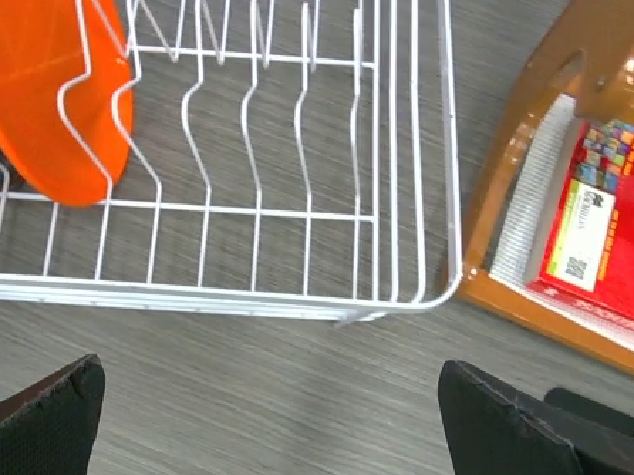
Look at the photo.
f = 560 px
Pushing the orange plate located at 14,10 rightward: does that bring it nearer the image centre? Yes.
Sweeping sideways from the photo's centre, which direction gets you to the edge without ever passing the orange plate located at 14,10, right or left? Right.
